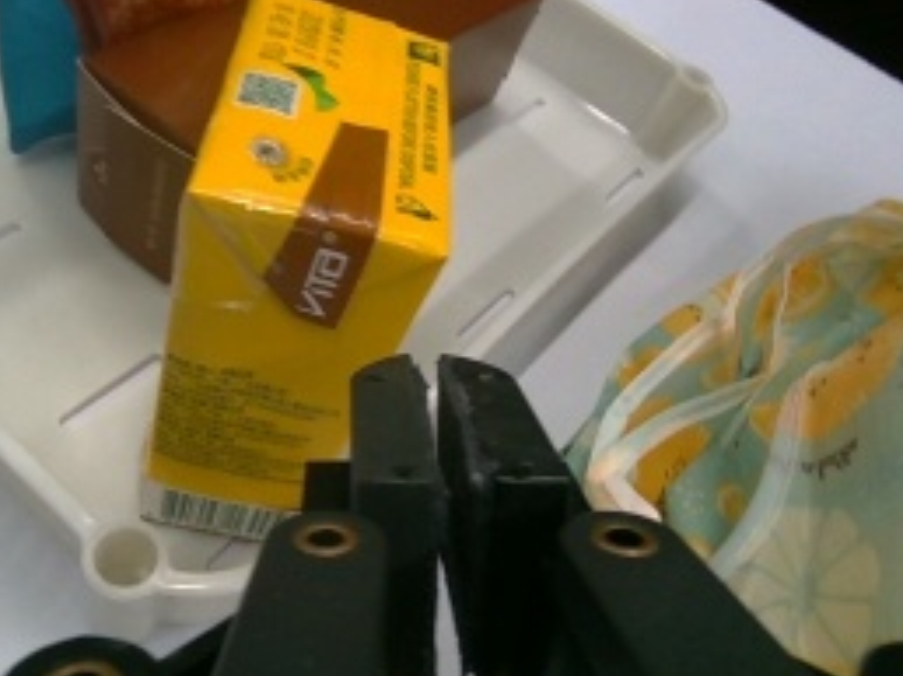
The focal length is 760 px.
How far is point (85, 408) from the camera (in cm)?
20.5
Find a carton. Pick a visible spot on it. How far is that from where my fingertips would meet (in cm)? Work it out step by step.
Where the fingertips would meet: pixel (417, 423), depth ≈ 11.2 cm
Carton: pixel (309, 253), depth ≈ 11.5 cm
Ahead = object depth - fingertip depth = 11.5 - 11.2 = 0.3 cm
Right of the fingertips ≈ -1.6 cm
Down from the fingertips ≈ -2.6 cm
Straight-line distance = √(ahead² + right² + down²) = √(0.3² + (-1.6)² + (-2.6)²) = 3.1 cm
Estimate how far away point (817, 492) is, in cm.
18.5
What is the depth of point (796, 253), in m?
0.233
